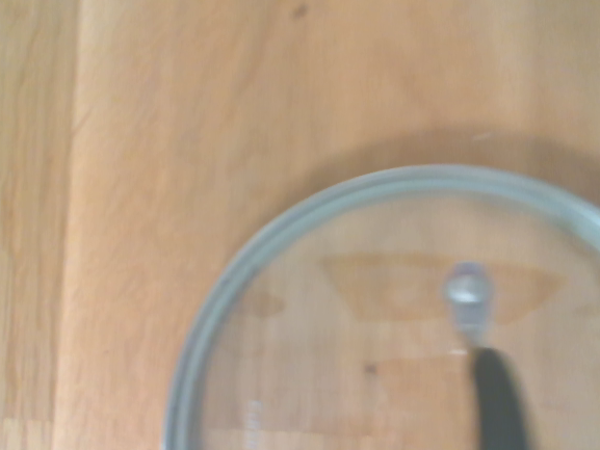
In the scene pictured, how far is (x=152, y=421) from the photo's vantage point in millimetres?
208

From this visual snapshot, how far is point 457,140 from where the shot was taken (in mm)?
214

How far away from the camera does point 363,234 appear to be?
0.693 feet

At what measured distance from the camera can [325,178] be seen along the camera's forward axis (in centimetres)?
21.4

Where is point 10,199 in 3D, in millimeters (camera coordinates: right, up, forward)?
(-99, 9, 217)

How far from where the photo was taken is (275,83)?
218 millimetres

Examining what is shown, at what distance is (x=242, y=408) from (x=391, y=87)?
11.9cm

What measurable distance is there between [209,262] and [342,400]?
6.4 cm

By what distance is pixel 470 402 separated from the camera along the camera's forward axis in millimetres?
207

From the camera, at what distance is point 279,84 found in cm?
21.8

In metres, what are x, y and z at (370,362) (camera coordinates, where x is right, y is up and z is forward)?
(0.023, -0.045, 0.208)

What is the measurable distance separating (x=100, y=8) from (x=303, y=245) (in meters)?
0.109

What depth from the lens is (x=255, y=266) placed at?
210mm

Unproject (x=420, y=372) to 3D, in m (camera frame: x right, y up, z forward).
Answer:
(0.040, -0.049, 0.208)

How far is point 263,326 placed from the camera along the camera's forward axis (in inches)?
8.23

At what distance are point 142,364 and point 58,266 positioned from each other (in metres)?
0.044

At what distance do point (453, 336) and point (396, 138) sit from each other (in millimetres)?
69

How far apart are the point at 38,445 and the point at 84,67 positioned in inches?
5.06
